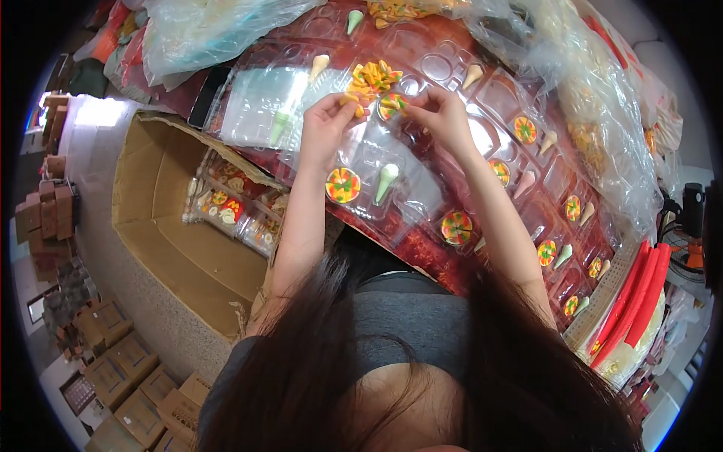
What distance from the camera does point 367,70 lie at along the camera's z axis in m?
0.323

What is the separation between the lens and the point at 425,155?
0.374 m

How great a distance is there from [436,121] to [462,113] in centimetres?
3.9

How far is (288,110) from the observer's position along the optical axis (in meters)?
0.353

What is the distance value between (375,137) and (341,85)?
11.6 centimetres

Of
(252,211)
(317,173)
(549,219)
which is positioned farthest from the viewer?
(252,211)

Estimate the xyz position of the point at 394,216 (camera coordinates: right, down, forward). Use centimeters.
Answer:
(5.0, -4.1, 39.9)

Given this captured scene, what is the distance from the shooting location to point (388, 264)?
17.74 inches

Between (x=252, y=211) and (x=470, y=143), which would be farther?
(x=252, y=211)

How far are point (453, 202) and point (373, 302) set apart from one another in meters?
0.242

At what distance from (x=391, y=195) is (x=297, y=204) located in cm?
16.3

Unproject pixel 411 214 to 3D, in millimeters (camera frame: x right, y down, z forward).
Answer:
(80, -43, 393)

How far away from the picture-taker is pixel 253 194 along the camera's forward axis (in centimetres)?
70.9

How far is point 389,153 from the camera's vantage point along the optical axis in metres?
0.377

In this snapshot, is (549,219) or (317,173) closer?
(317,173)

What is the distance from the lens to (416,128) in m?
0.356

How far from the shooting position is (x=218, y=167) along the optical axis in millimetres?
663

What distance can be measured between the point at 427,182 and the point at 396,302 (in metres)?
0.226

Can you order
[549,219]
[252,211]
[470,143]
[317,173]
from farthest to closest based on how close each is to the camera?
[252,211] > [549,219] > [317,173] > [470,143]

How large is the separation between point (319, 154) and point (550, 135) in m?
0.447

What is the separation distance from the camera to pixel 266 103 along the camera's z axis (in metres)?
0.342

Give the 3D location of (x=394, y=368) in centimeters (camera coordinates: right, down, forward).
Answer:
(2.7, 11.6, 18.5)
